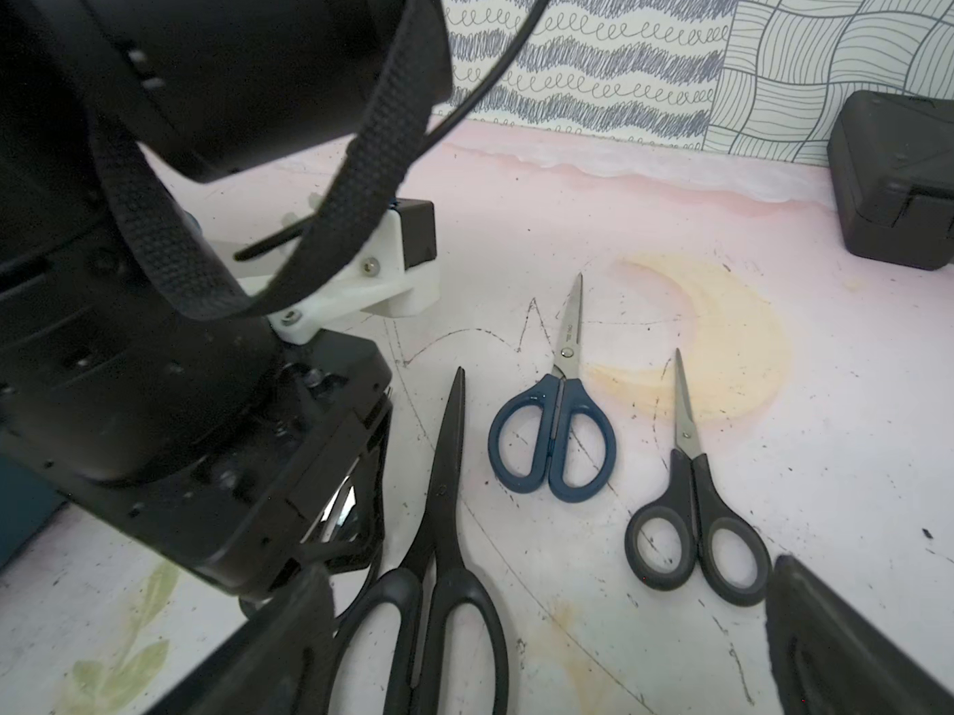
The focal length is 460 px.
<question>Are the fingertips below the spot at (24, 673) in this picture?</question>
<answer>No.</answer>
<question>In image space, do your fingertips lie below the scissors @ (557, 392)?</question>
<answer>Yes.</answer>
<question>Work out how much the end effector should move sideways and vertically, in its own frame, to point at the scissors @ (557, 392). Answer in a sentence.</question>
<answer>In the gripper frame, pointing the fingers straight at the scissors @ (557, 392) calls for a shift of 0.6 centimeters to the right and 6.4 centimeters down.</answer>
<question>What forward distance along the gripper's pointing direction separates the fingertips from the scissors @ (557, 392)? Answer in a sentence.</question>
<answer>The forward distance from the fingertips along the tool axis to the scissors @ (557, 392) is 15.8 centimeters.</answer>
